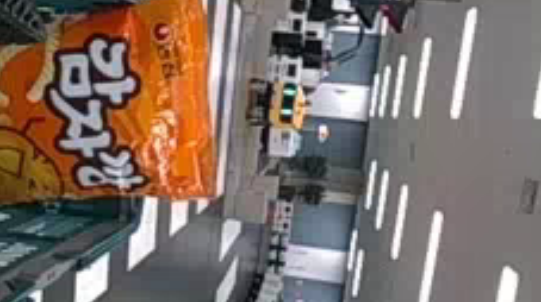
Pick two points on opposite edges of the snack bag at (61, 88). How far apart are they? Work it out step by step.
Real span ≈ 13.7 cm
Edge pixels: (55, 22), (73, 199)
Span in the image = √((73 − 55)² + (199 − 22)²) = 178 px
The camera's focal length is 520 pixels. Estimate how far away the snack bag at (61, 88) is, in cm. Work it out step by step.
Depth = focal length × real span / span in the image = 520 × 13.7 / 178 = 40.0 cm
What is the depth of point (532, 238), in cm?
366.0
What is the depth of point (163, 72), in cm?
38.0
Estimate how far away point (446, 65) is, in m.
6.750
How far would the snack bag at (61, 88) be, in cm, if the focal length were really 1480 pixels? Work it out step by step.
Depth = focal length × real span / span in the image = 1480 × 13.7 / 178 = 113.9 cm
